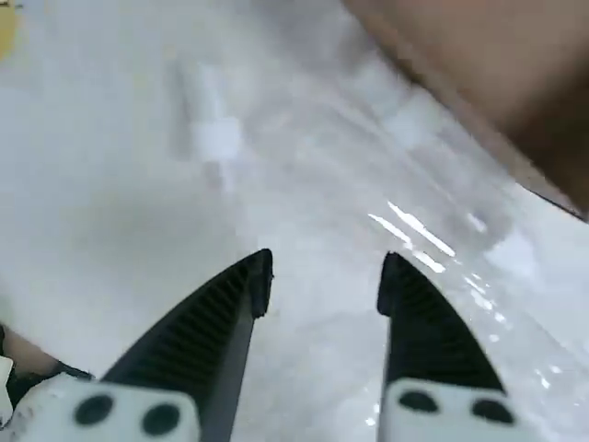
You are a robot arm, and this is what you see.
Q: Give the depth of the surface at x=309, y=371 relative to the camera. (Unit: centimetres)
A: 23.0 cm
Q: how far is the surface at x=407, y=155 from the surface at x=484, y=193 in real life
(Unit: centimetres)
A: 4.1 cm
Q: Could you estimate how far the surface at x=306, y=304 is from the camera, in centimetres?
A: 21.7 cm
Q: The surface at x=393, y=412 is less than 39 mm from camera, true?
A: Nope
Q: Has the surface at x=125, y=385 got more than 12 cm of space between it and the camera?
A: Nope
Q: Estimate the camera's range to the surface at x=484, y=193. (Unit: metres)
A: 0.195 m
